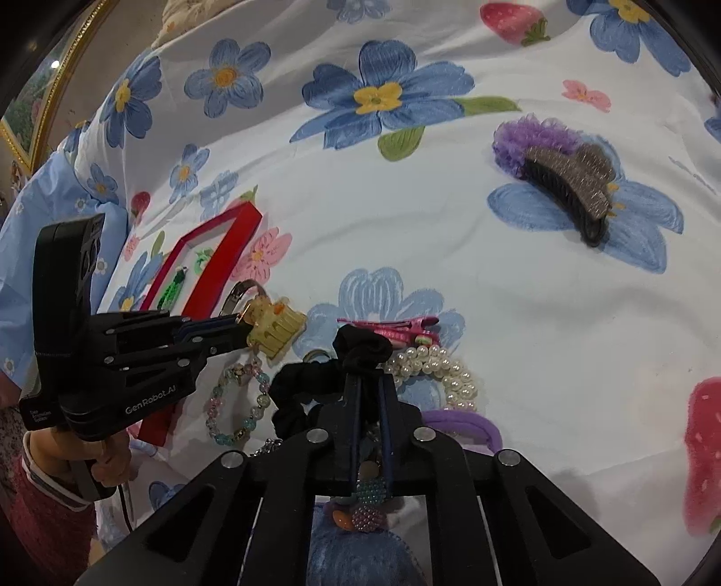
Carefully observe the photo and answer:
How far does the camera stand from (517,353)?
12.5 cm

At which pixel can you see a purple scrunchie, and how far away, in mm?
(518, 140), 174 mm

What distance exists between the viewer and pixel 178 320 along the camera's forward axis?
0.164 m

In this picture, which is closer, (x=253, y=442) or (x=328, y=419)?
(x=328, y=419)

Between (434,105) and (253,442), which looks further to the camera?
(434,105)

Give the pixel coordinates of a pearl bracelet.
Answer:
[437, 370]

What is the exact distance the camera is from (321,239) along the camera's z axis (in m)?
0.229

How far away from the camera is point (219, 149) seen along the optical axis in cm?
42.4

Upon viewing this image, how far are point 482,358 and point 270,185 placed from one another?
1.079 feet

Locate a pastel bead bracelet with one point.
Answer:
(234, 406)

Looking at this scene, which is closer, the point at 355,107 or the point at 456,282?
the point at 456,282

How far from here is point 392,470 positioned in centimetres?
6.8

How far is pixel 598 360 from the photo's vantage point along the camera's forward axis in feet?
0.335

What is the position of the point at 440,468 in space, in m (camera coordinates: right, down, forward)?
(0.020, 0.042, 0.063)

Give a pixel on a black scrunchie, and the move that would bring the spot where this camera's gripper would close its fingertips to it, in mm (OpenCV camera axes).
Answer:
(360,345), offset (-4, -19, 3)

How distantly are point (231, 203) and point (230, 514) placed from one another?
41.8cm

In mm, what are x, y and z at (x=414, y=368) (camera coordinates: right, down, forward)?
(25, 30, 139)

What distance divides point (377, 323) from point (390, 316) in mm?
11

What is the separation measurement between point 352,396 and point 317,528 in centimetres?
7.5

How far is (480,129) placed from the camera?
0.228m

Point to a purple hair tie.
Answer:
(468, 426)

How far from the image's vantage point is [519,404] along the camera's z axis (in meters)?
0.112
